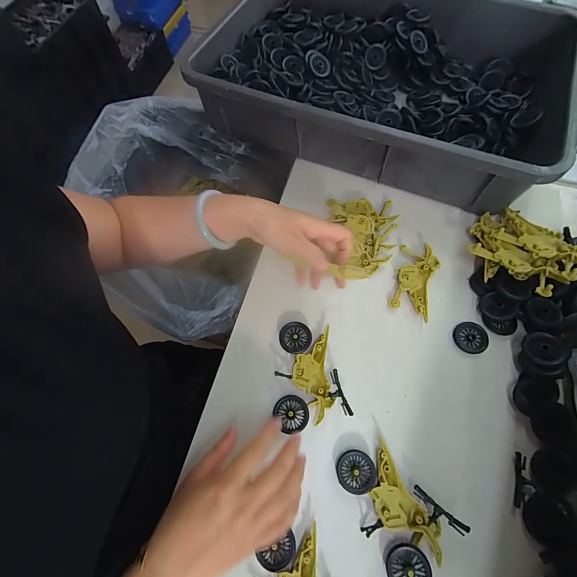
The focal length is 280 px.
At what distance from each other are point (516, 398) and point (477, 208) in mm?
248

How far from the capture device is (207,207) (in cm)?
31.2

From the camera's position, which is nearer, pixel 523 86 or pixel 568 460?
pixel 568 460

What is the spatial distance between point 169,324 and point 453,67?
2.110ft

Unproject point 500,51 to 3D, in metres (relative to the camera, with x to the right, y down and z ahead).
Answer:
(0.356, -0.398, 0.476)

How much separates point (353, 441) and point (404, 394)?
77mm

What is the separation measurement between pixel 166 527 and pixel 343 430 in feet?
0.597

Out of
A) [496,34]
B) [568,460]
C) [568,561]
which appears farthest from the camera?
[496,34]

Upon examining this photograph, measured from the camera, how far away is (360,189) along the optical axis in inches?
16.90

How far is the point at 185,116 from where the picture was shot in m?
0.646

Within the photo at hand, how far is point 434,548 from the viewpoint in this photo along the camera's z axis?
25.8 centimetres

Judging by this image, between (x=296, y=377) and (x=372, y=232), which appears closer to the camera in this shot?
(x=296, y=377)

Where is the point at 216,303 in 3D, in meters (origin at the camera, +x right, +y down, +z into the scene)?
(-0.119, 0.025, 0.466)

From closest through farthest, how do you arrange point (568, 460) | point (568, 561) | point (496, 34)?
point (568, 561), point (568, 460), point (496, 34)

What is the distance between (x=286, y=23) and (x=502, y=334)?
0.592m

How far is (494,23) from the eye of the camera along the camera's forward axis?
0.455 m

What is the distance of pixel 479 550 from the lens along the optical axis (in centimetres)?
26.1

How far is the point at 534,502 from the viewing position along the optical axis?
0.894 feet

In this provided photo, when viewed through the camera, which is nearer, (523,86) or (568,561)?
(568,561)

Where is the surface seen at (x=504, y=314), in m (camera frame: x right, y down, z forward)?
(0.250, 0.030, 0.328)

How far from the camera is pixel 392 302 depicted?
35.4 centimetres

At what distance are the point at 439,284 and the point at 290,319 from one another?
199 millimetres

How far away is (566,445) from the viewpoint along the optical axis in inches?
11.26
